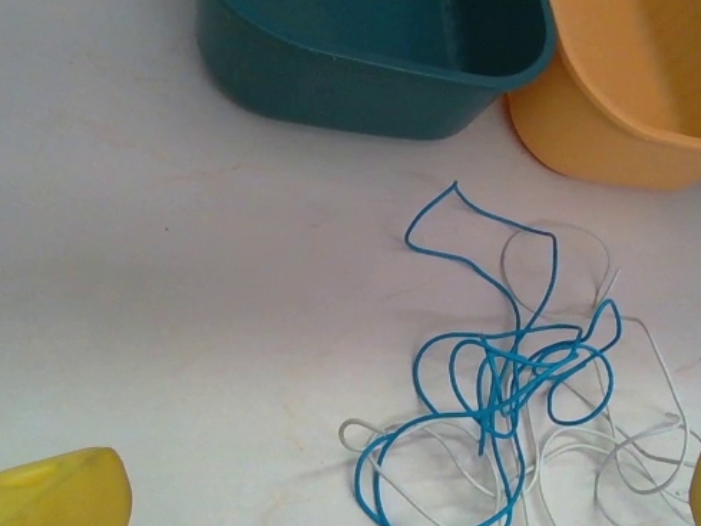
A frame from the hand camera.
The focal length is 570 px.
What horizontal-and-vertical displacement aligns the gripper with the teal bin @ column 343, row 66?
2 centimeters to the left / 5 centimeters up
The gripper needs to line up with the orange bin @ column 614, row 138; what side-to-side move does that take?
10 centimeters to the right
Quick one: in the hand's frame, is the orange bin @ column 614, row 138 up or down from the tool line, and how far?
1 centimeter up
